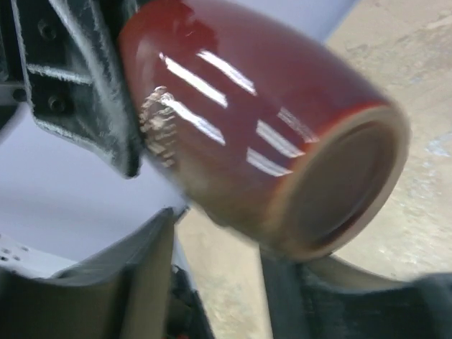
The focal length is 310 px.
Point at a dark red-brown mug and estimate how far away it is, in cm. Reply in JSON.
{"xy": [277, 136], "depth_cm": 6.5}
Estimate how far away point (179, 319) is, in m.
0.526
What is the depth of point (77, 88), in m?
0.130
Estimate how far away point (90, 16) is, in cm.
10.1
